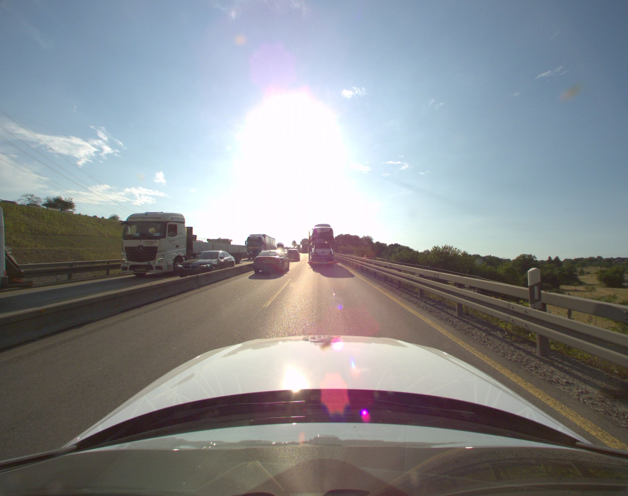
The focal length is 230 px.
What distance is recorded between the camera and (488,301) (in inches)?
157

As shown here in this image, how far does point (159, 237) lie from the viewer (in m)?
12.8

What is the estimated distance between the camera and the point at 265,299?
7012 millimetres

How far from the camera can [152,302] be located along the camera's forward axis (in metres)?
6.84

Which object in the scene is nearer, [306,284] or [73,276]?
[306,284]

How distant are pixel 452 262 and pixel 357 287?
53962 mm

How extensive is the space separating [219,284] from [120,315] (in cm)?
464

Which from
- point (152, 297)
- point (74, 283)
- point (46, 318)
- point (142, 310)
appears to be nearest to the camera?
point (46, 318)

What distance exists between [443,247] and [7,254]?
214ft

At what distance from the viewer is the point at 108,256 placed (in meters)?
79.3

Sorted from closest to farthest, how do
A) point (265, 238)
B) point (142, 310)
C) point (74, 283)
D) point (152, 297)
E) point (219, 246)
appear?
1. point (142, 310)
2. point (152, 297)
3. point (74, 283)
4. point (219, 246)
5. point (265, 238)

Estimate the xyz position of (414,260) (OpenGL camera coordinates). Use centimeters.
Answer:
(2210, -328, -5399)

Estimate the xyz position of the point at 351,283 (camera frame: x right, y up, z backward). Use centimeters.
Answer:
(145, -161, -1036)

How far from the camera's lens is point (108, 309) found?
540 centimetres

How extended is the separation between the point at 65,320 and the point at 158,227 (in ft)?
38.5

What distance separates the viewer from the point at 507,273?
4655cm

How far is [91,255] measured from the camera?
7338cm

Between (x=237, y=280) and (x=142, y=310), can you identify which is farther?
(x=237, y=280)

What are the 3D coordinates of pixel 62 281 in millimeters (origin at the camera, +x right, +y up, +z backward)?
(-11817, -1608, -10850)

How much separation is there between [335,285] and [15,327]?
8207 mm

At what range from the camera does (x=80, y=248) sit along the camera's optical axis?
251 feet

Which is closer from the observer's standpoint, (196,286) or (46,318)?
(46,318)

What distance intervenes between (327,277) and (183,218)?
971cm
